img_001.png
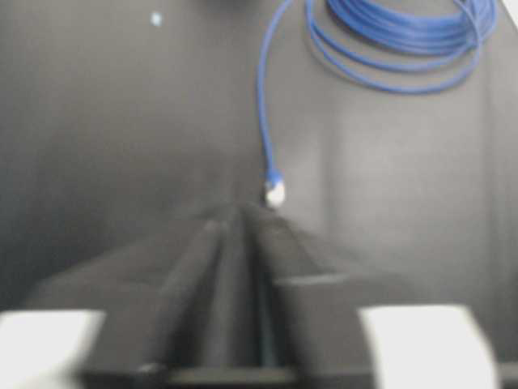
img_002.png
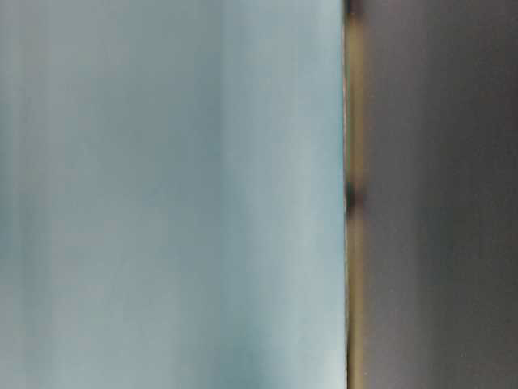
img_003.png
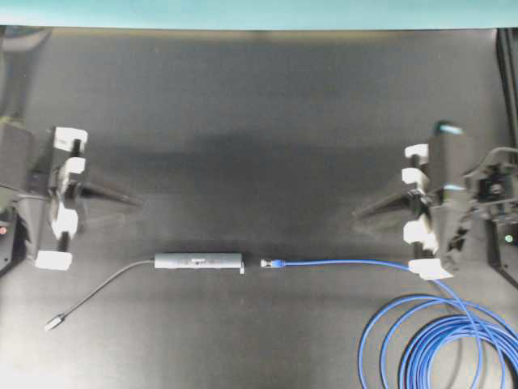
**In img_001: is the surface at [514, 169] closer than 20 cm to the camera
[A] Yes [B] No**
[B]

